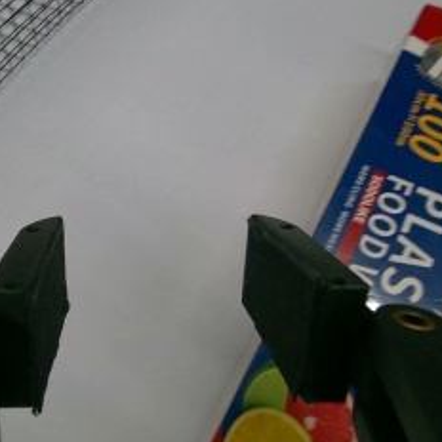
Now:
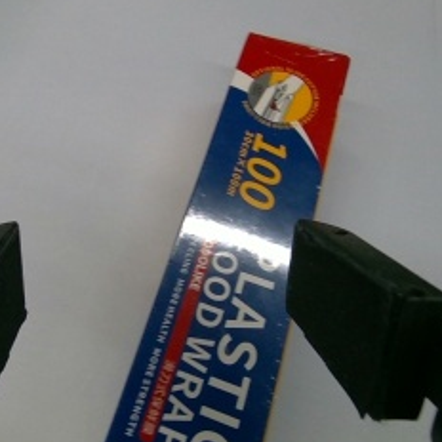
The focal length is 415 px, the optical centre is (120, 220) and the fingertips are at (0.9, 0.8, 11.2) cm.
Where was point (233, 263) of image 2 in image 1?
[400, 205]
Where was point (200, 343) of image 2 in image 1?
[363, 270]
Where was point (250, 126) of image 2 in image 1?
[423, 87]
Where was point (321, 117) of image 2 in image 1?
out of view
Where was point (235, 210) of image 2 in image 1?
[404, 159]
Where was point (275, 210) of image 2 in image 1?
out of view
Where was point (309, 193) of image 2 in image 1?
out of view
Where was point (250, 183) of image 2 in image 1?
[421, 137]
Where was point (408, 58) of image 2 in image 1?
out of view
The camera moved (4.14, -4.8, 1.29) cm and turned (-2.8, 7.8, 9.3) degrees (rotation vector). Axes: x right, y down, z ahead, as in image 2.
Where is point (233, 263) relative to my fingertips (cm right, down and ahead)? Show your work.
In image 1: (400, 205)
Lens distortion: small
Without the rotation = (400, 205) rotated by (2.8, -7.8, -9.3) degrees = (319, 149)
Shift in y = 149 - 263 = -114 px
Pixels from centre = 149 - 220 = -71 px
Depth = (focal length · move down - pixels from centre · move ahead) / shift = (415 · (-4.8) - (-71) · 1.29) / (-114) = (-1992 - (-91.59)) / (-114) = -1900.41 / (-114) = 16.7 cm
Right of the camera = (x - centre x) · depth / focal length = (233 - 120) · 16.7 / 415 = 4.5 cm
Down from the camera = (y - centre y) · depth / focal length = (263 - 220) · 16.7 / 415 = 1.7 cm
Offset = (right, down, depth) - fingertips = (4.5, 1.7, 16.7) - (0.9, 0.8, 11.2) = (3.6, 0.9, 5.5) cm
Between the fingers? no
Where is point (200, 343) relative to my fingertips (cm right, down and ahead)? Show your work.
In image 1: (363, 270)
Lens distortion: small
Without the rotation = (363, 270) rotated by (2.8, -7.8, -9.3) degrees = (295, 214)
Shift in y = 214 - 343 = -129 px
Pixels from centre = 214 - 220 = -6 px
Depth = (focal length · move down - pixels from centre · move ahead) / shift = (415 · (-4.8) - (-6) · 1.29) / (-129) = (-1992 - (-7.74)) / (-129) = -1984.26 / (-129) = 15.4 cm
Right of the camera = (x - centre x) · depth / focal length = (200 - 120) · 15.4 / 415 = 3.0 cm
Down from the camera = (y - centre y) · depth / focal length = (343 - 220) · 15.4 / 415 = 4.6 cm
Offset = (right, down, depth) - fingertips = (3.0, 4.6, 15.4) - (0.9, 0.8, 11.2) = (2.1, 3.8, 4.2) cm
Between the fingers? no
